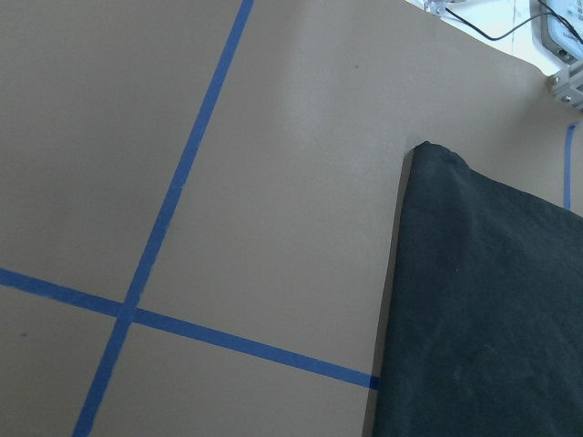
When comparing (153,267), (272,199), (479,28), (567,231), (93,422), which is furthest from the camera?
(479,28)

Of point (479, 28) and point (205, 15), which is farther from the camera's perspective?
point (479, 28)

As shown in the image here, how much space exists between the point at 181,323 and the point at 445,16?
0.61 meters

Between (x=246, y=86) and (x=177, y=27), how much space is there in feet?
0.25

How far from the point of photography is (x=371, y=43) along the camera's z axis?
0.43 m

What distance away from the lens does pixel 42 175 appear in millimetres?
296

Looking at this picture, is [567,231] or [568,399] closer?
[568,399]

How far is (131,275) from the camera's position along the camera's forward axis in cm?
29.8

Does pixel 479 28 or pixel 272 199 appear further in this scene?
pixel 479 28

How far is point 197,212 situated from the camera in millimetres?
326

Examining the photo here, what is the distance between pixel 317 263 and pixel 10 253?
8.57 inches

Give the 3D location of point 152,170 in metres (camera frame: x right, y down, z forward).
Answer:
(-0.106, -0.038, 0.323)

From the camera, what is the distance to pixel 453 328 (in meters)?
0.37

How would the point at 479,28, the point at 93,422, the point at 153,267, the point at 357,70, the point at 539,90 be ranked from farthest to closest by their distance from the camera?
1. the point at 479,28
2. the point at 539,90
3. the point at 357,70
4. the point at 153,267
5. the point at 93,422

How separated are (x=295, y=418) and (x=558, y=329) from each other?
28.0cm

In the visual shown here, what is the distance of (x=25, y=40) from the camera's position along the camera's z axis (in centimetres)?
31.7

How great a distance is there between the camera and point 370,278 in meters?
0.36

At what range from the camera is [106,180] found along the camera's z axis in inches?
12.18

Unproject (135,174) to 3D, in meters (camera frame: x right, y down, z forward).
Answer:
(-0.117, -0.035, 0.318)

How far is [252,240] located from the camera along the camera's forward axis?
13.17 inches

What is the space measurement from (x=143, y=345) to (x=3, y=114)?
0.19m

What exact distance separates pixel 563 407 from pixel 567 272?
13.2cm

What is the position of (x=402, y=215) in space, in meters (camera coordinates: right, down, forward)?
(0.101, -0.005, 0.387)
